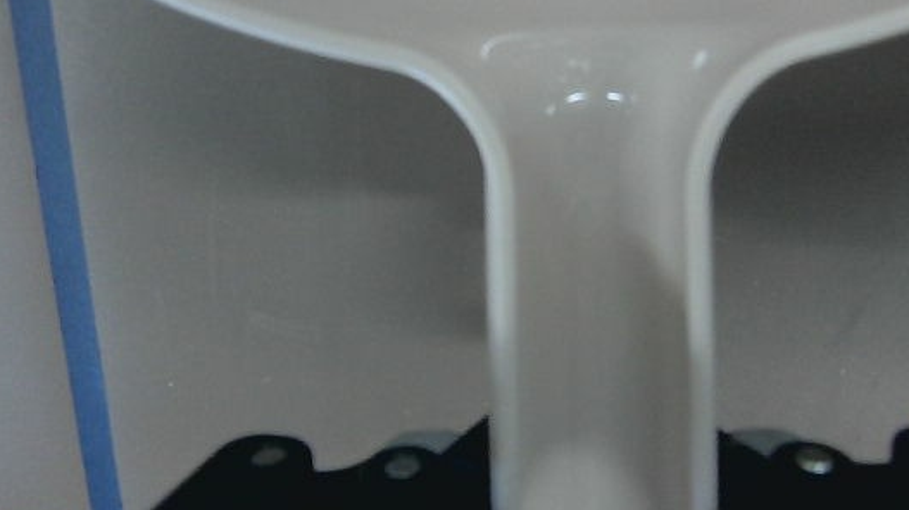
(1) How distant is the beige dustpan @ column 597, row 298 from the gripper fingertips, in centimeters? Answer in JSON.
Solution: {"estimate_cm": 2.0}
